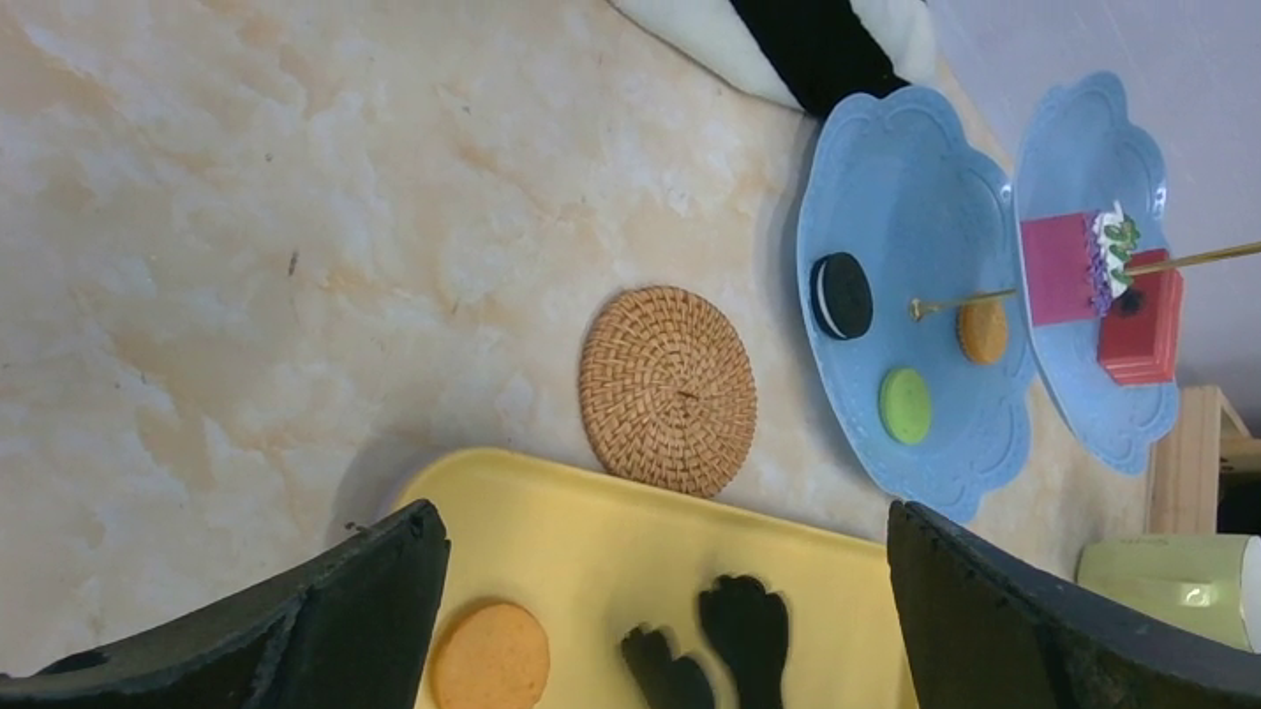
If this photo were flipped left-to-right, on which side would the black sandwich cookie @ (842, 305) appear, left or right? Left
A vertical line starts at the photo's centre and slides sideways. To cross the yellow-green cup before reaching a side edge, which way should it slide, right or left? Right
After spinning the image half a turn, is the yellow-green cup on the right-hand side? No
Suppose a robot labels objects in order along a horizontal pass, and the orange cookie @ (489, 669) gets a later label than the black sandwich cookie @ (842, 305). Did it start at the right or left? Right
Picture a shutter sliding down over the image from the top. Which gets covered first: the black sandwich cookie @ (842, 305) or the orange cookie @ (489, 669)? The black sandwich cookie
